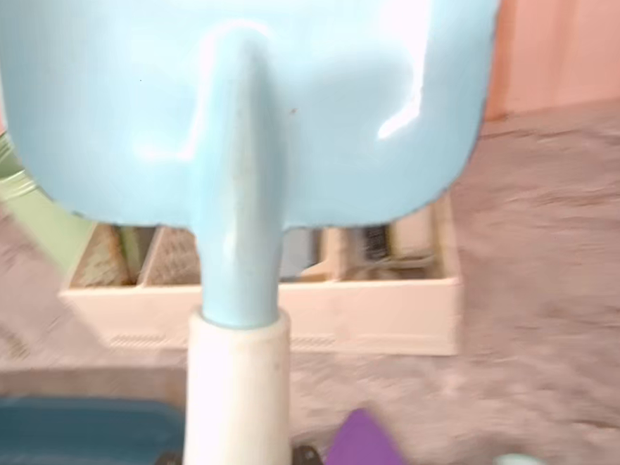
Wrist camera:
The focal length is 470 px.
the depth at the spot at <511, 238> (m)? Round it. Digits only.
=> 0.47
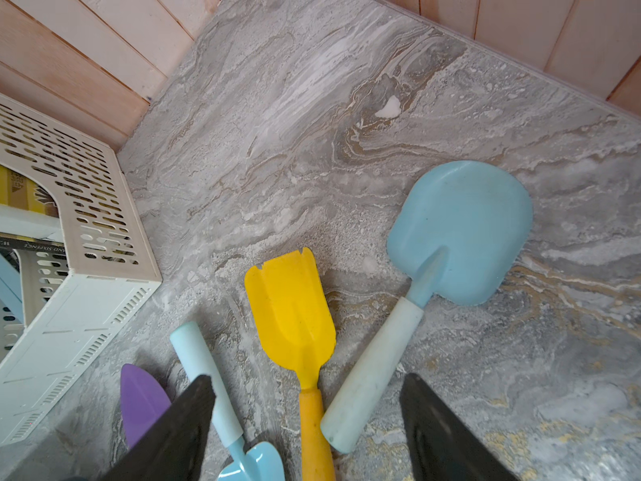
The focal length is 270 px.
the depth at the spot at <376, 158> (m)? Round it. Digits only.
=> 0.24
